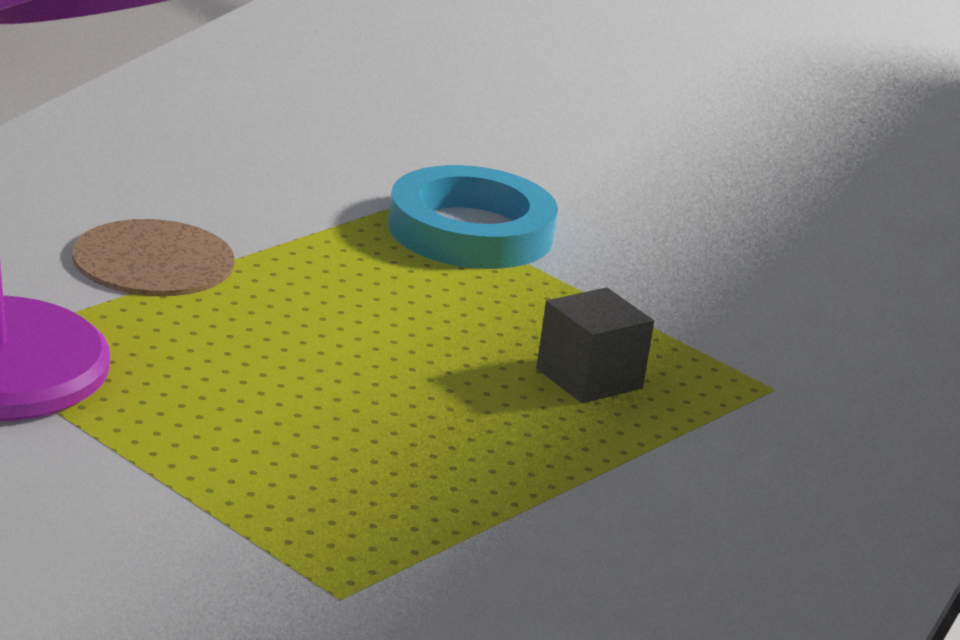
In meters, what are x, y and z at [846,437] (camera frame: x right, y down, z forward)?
(0.221, 0.071, 1.417)

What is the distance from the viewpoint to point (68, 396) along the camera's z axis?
1.329 meters

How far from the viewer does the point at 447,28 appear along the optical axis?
1962 millimetres

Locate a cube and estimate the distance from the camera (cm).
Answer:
[594,344], 139.8 cm

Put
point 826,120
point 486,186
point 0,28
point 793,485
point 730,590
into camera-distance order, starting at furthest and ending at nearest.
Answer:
point 0,28, point 826,120, point 486,186, point 793,485, point 730,590

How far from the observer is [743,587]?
1257 millimetres

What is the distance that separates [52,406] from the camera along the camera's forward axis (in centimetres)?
132.4

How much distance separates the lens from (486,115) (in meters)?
1.803

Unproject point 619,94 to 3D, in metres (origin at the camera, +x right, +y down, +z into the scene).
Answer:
(0.111, -0.180, 1.874)

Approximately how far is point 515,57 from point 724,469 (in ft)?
2.104

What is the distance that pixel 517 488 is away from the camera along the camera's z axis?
131.9 centimetres

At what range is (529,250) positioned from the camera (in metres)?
1.573

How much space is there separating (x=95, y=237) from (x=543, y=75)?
493 mm

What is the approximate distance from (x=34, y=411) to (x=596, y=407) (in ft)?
1.096

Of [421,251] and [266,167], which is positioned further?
[266,167]

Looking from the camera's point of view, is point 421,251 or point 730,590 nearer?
point 730,590

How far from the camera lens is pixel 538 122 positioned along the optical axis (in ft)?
5.913

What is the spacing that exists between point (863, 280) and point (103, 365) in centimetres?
54.9
